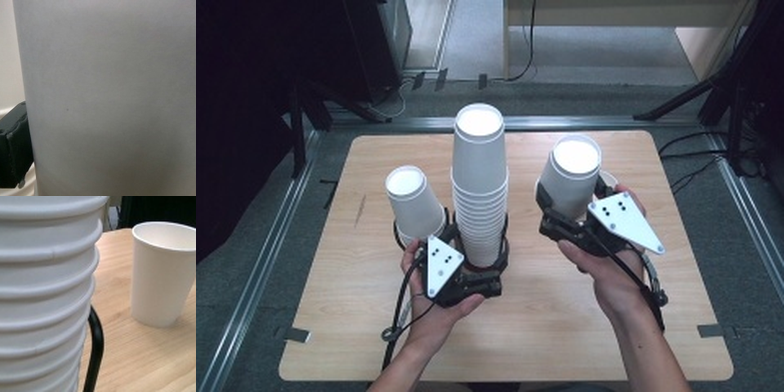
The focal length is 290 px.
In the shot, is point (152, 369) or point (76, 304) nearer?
point (76, 304)

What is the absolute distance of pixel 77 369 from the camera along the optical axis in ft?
0.54

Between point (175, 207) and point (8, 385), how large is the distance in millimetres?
1372

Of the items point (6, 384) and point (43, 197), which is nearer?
point (43, 197)

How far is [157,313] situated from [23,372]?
260 millimetres

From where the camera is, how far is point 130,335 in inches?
13.99

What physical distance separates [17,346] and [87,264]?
43 millimetres

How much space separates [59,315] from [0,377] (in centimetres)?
3.6

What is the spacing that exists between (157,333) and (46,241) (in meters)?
0.29

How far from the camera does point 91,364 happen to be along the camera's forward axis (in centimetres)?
16.4

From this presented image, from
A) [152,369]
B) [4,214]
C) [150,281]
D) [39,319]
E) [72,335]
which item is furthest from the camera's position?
[150,281]

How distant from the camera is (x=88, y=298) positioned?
5.20 inches

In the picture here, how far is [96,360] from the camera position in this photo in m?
0.16

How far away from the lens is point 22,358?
0.382 feet

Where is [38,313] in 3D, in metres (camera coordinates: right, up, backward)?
(-0.023, -0.007, -0.110)

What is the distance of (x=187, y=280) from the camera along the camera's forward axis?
337 millimetres

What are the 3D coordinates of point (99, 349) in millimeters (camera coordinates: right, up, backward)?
(0, -30, -161)

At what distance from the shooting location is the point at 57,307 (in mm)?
114

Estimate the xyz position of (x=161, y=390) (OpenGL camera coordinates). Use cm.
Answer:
(5.9, -9.1, -29.2)

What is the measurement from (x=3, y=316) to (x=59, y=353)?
0.04m

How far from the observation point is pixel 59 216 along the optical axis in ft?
0.31

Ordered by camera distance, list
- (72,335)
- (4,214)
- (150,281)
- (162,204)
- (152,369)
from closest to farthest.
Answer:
1. (4,214)
2. (72,335)
3. (152,369)
4. (150,281)
5. (162,204)
